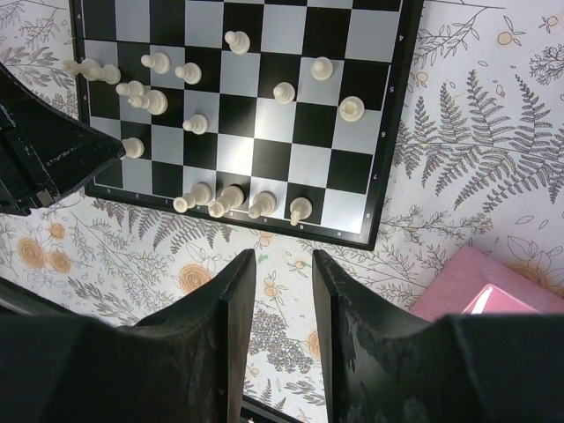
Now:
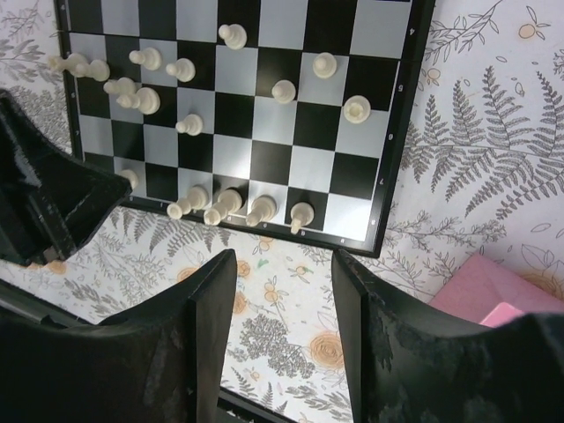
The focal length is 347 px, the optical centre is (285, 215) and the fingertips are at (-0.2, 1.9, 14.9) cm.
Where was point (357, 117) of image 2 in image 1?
[351, 115]
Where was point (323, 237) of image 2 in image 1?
[321, 230]
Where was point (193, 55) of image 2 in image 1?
[200, 60]
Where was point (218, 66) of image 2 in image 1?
[223, 70]
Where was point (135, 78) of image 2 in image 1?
[144, 82]
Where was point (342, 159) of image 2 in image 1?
[338, 155]
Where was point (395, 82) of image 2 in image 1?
[386, 83]
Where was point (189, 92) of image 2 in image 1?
[195, 95]
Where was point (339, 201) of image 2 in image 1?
[336, 195]
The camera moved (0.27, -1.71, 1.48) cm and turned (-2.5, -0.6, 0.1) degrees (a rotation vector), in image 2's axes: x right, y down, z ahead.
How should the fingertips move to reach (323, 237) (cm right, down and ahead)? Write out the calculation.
Match in image 1: (321, 230)
Lens distortion: small
With the camera's turn undone = (321, 230) rotated by (2.5, 0.6, -0.1) degrees = (325, 215)
Shift in y = 215 - 237 = -22 px
Pixels from centre = 215 - 215 = 0 px
Depth = (focal length · move down - pixels from centre · move ahead) / shift = (347 · (-1.71) - 0 · 1.48) / (-22) = (-593.37 - 0) / (-22) = -593.37 / (-22) = 27.0 cm
Right of the camera = (x - centre x) · depth / focal length = (323 - 285) · 27.0 / 347 = 3.0 cm
Down from the camera = (y - centre y) · depth / focal length = (237 - 215) · 27.0 / 347 = 1.7 cm
From the fingertips = (right, down, depth) - fingertips = (3.0, 1.7, 27.0) - (-0.2, 1.9, 14.9) = (3.2, -0.2, 12.1) cm
Would the fingertips close on that exact spot? no
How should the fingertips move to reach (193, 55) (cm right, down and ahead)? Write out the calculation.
Match in image 1: (200, 60)
Lens distortion: small
With the camera's turn undone = (200, 60) rotated by (2.5, 0.6, -0.1) degrees = (202, 42)
Shift in y = 42 - 55 = -13 px
Pixels from centre = 42 - 215 = -173 px
Depth = (focal length · move down - pixels from centre · move ahead) / shift = (347 · (-1.71) - (-173) · 1.48) / (-13) = (-593.37 - (-256.04)) / (-13) = -337.33 / (-13) = 25.9 cm
Right of the camera = (x - centre x) · depth / focal length = (193 - 285) · 25.9 / 347 = -6.9 cm
Down from the camera = (y - centre y) · depth / focal length = (55 - 215) · 25.9 / 347 = -11.9 cm
From the fingertips = (right, down, depth) - fingertips = (-6.9, -11.9, 25.9) - (-0.2, 1.9, 14.9) = (-6.7, -13.8, 11.0) cm
Would the fingertips close on that exact spot? no
